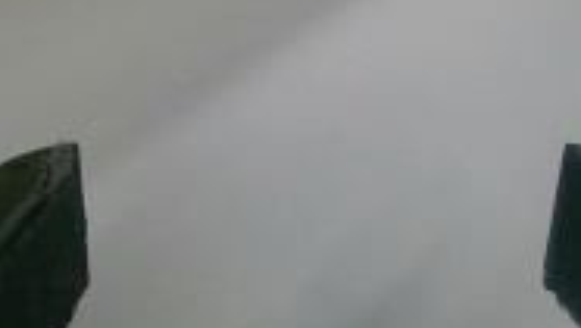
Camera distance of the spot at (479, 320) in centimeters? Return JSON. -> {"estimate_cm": 18.1}
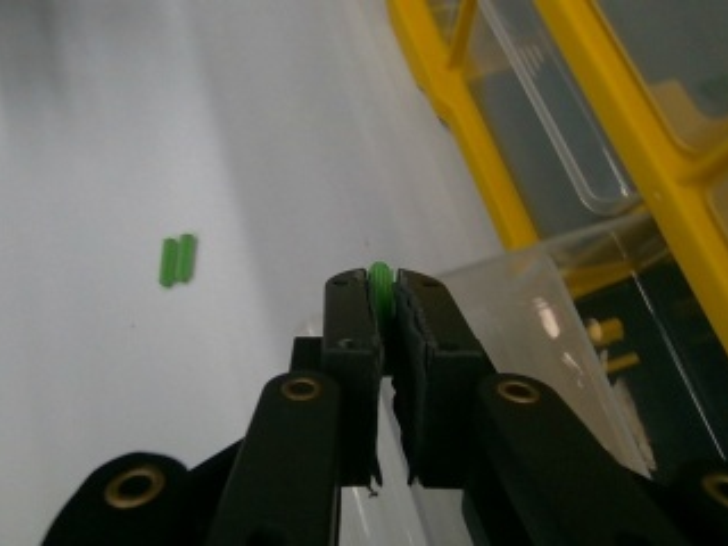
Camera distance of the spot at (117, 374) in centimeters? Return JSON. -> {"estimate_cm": 23.3}
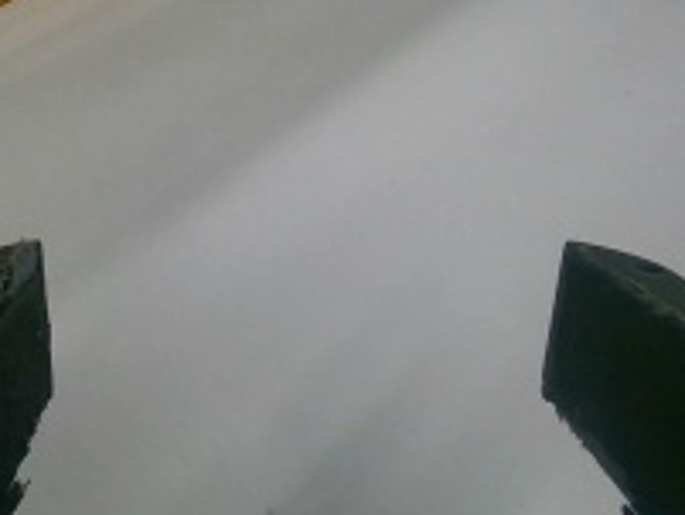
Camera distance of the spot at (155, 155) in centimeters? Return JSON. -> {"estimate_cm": 22.7}
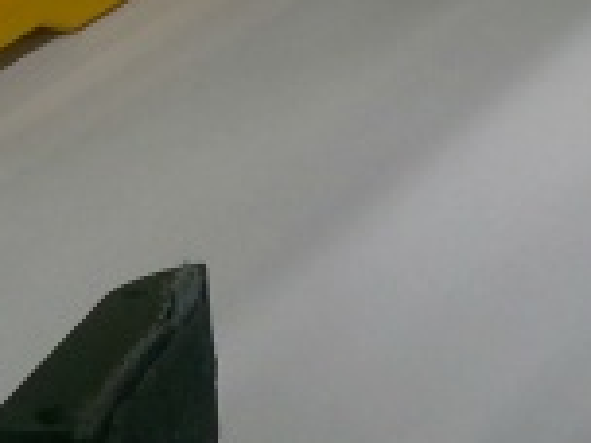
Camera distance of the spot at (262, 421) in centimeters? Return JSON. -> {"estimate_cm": 19.3}
